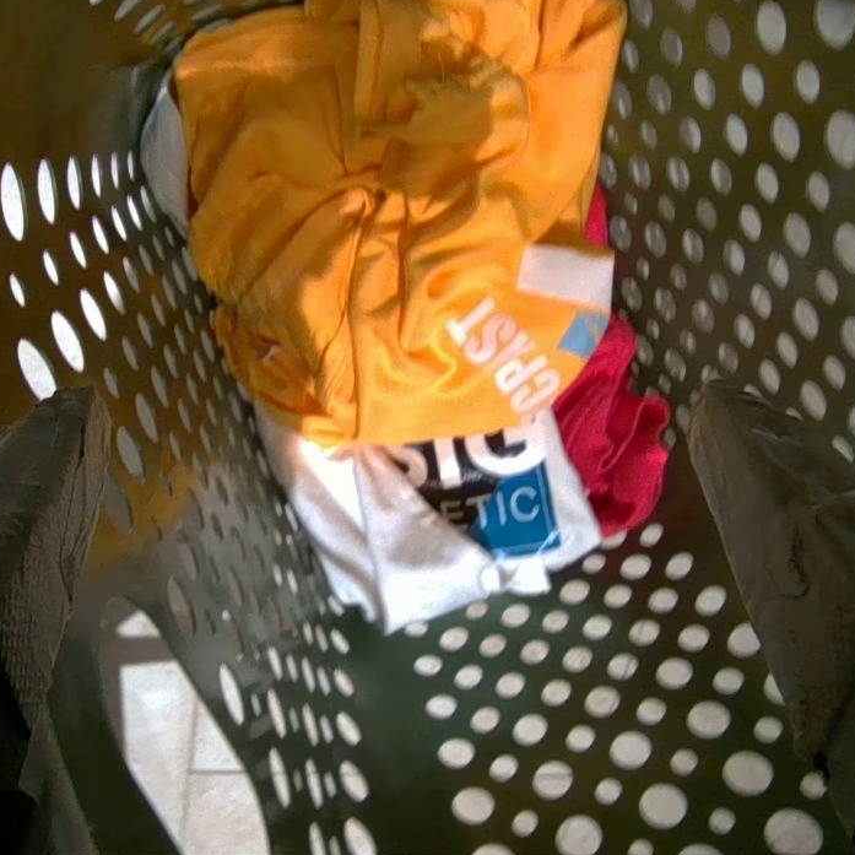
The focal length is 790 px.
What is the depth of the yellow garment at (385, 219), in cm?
38.0
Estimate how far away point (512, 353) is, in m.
0.378
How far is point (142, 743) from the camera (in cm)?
60.5
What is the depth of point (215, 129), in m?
0.365
